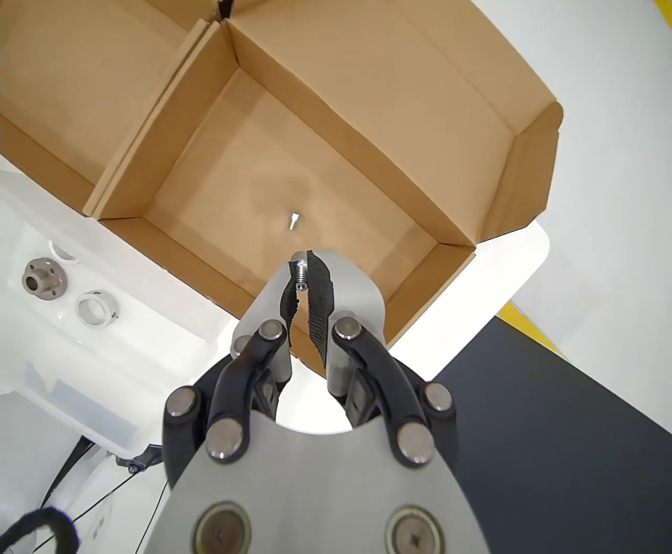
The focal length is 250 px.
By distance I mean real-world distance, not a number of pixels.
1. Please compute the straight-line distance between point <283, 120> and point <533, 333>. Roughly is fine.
132 cm
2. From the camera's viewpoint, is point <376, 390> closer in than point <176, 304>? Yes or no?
Yes
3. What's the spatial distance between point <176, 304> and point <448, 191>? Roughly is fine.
35 cm
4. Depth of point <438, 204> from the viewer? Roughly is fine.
24 cm
